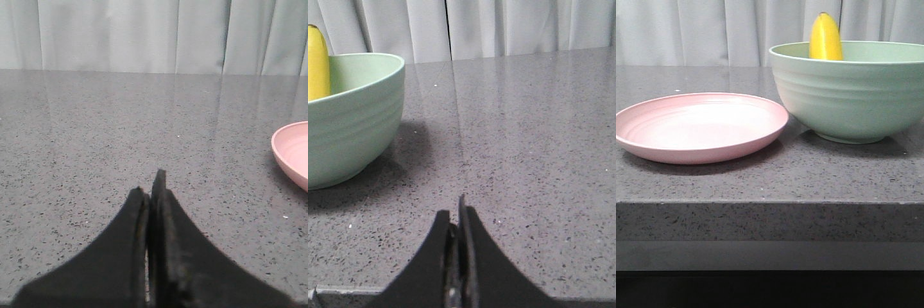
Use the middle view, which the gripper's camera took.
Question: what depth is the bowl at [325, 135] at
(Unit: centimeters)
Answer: 23.0 centimeters

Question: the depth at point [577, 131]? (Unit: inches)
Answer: 13.9 inches

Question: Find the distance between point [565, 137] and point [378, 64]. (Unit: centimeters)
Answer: 22.4 centimeters

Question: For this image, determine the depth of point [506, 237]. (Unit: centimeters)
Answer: 22.1 centimeters

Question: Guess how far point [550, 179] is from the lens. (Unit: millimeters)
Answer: 277 millimeters

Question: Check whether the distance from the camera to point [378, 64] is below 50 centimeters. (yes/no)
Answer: yes

